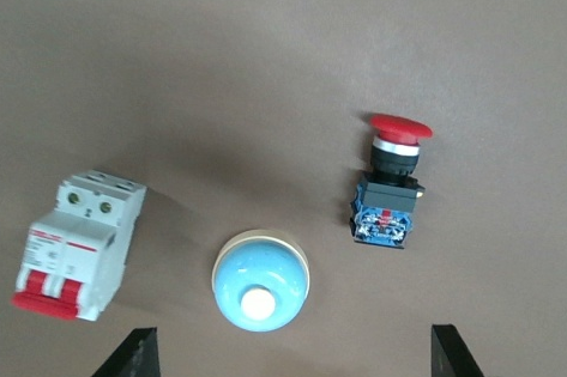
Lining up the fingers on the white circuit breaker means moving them 11.7 cm to the left and 0.1 cm up.
